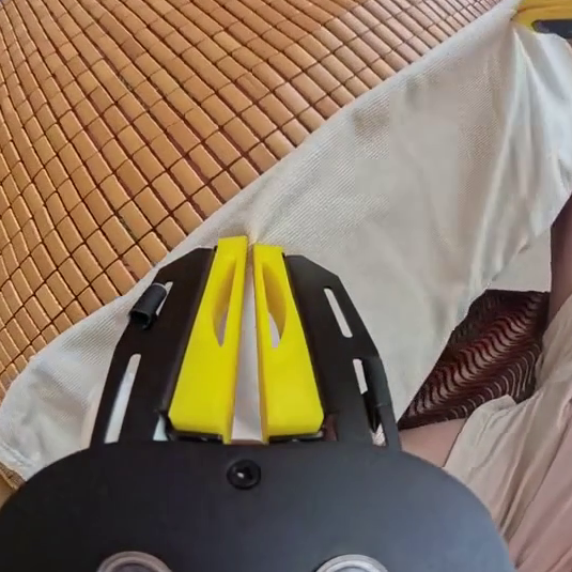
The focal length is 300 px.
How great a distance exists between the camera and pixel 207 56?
0.909 feet

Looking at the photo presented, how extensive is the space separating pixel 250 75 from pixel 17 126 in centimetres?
32.1

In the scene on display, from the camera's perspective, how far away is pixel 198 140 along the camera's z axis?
0.281 metres

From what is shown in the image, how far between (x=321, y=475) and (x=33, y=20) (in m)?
0.633

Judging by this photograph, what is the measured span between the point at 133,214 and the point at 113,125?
11.4 centimetres

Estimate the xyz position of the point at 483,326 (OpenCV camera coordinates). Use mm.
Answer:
(335, 78, 455)

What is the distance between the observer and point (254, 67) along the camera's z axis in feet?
0.924

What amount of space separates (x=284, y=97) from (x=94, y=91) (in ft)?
0.775

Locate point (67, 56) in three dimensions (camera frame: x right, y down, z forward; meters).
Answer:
(-0.292, -0.300, 0.255)

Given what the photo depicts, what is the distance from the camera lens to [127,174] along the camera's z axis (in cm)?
27.5

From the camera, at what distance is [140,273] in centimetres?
27.9

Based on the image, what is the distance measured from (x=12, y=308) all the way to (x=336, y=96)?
458mm

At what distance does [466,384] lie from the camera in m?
0.381

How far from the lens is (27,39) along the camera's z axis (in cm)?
24.2

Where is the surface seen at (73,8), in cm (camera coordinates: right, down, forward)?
(-31.7, -40.9, 24.7)

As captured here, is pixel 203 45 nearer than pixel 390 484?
No

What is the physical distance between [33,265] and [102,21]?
0.346 metres

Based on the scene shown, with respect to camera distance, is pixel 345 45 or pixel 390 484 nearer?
pixel 390 484

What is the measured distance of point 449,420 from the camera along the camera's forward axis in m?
0.343

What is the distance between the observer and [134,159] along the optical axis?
0.275 m
